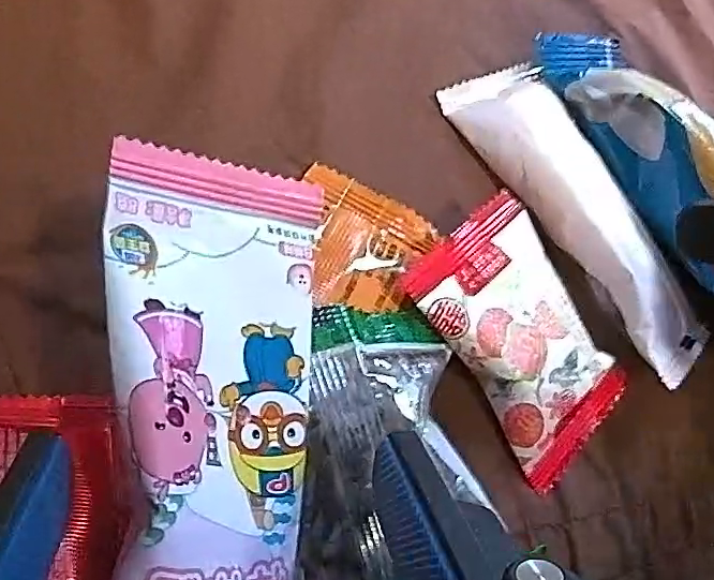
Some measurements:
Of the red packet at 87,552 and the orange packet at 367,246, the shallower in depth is the red packet.
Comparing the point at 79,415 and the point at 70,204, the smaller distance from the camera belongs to the point at 79,415.
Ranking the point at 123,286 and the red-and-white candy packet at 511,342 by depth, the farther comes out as the red-and-white candy packet at 511,342.
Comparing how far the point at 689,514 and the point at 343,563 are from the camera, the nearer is the point at 343,563.
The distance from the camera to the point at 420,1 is 26.1cm.
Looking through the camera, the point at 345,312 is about 18.1cm away.
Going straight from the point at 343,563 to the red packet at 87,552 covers 5.9cm.
